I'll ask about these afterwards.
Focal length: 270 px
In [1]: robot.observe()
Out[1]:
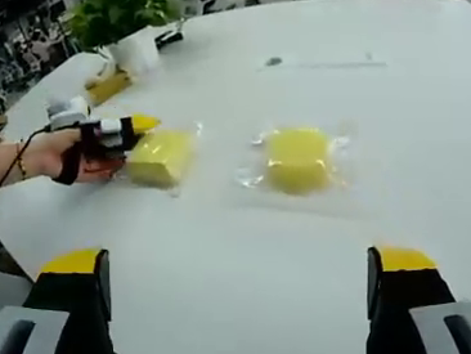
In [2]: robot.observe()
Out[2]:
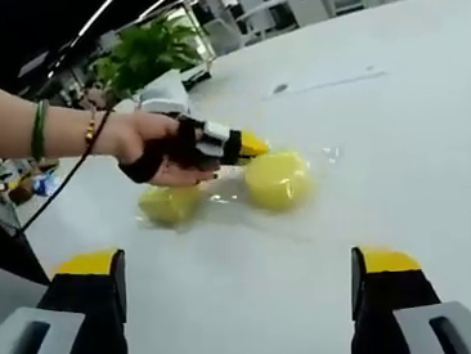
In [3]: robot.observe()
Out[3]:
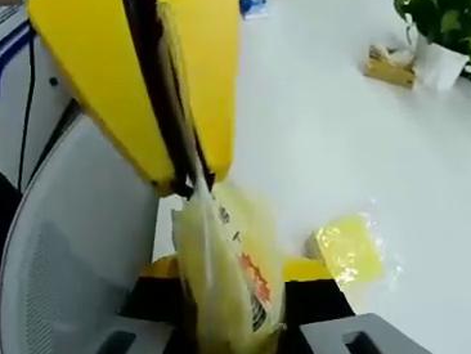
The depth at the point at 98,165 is 347 mm.
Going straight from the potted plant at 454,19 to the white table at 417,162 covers 316 mm.
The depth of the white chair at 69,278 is 277 mm.
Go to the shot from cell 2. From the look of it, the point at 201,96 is 882 mm from the camera.
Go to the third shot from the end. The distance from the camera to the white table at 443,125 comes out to 305 mm.
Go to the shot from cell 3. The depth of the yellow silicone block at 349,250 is 309 mm.
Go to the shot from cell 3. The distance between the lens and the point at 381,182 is 410 mm.
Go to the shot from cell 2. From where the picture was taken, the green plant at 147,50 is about 757 mm away.
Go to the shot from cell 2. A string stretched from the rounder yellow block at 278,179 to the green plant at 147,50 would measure 684 mm.
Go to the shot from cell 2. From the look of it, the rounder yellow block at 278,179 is 306 mm from the camera.
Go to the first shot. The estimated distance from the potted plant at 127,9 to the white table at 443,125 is 790 mm.
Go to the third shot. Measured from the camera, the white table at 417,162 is 422 mm away.
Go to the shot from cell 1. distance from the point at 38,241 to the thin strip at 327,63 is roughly 657 mm
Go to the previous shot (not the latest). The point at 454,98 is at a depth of 278 mm.
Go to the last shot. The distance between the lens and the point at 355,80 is 581 mm.
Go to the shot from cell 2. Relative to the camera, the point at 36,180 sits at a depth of 1033 mm.
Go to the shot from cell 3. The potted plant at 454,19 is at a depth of 346 mm.
